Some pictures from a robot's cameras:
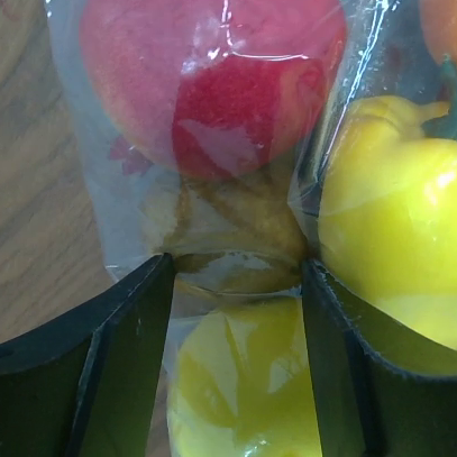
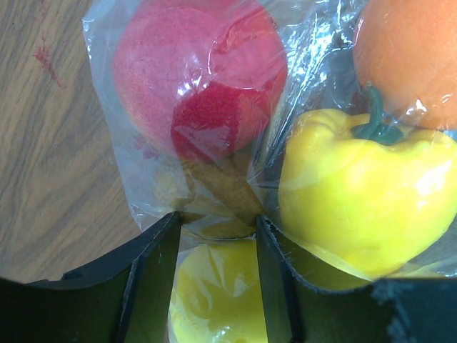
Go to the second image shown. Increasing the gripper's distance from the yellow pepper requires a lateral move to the left.
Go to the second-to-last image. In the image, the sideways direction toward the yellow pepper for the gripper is right.
